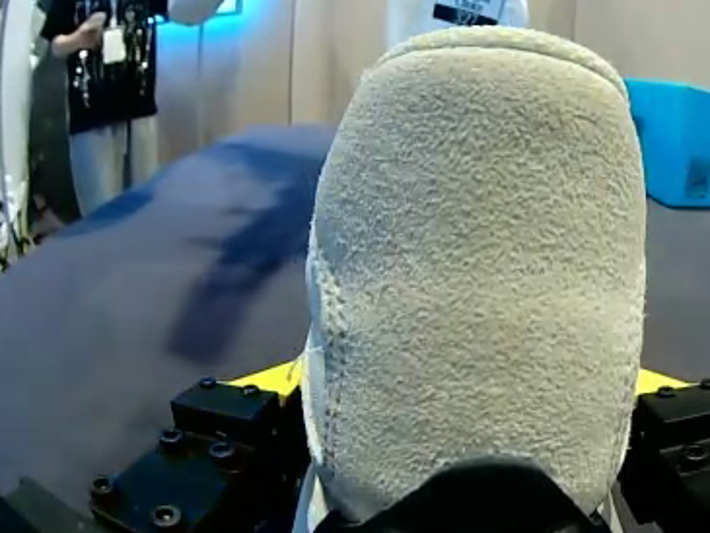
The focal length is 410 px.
Question: So how far away from us is the shoe at (x=471, y=240) in this picture in mm? Tell me briefly.
Answer: The shoe at (x=471, y=240) sits about 66 mm away.

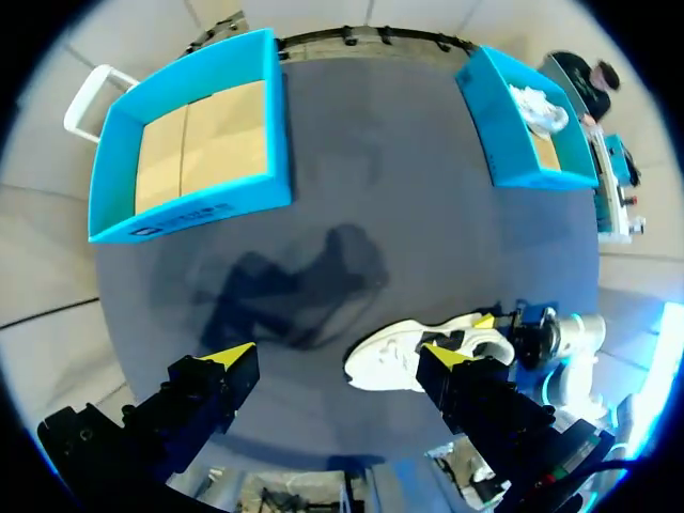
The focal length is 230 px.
Question: So how far away from us is the white sneaker at (x=391, y=357) in this picture in mm? Tell me briefly.
Answer: The white sneaker at (x=391, y=357) sits about 324 mm away.

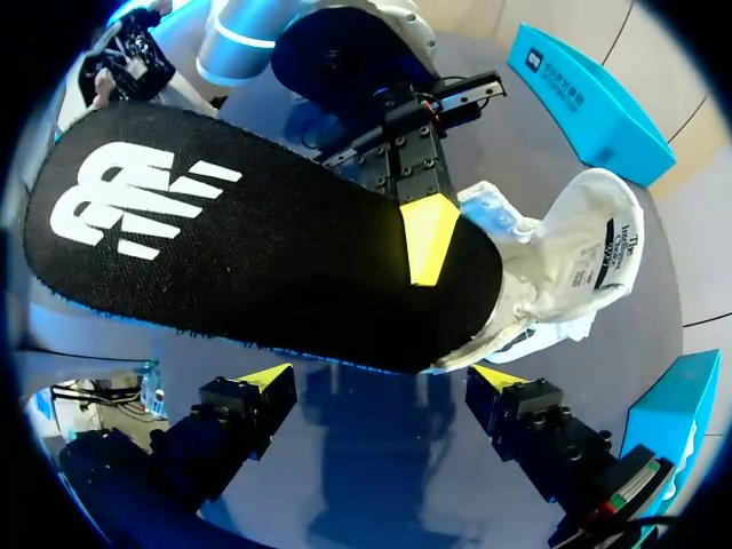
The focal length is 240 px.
Question: So how far away from us is the insole at (x=252, y=252) in this picture in mm? Tell me briefly.
Answer: The insole at (x=252, y=252) sits about 59 mm away.

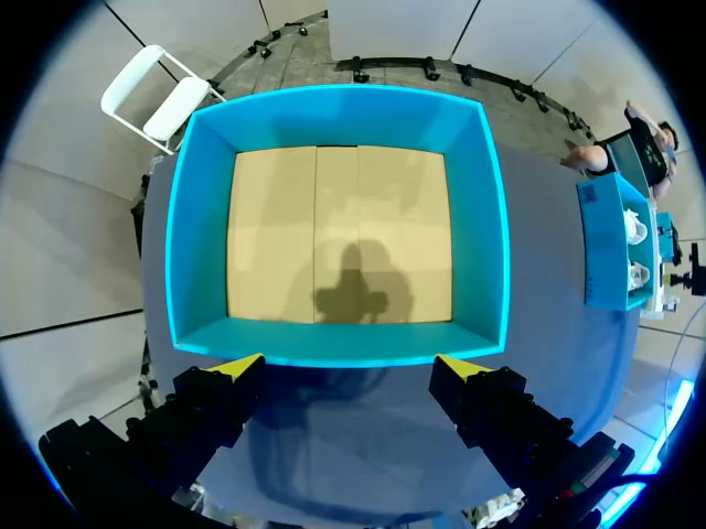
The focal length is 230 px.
Question: So how far away from us is the empty shoebox at (x=342, y=110) in this picture in mm? Tell me briefly.
Answer: The empty shoebox at (x=342, y=110) sits about 249 mm away.

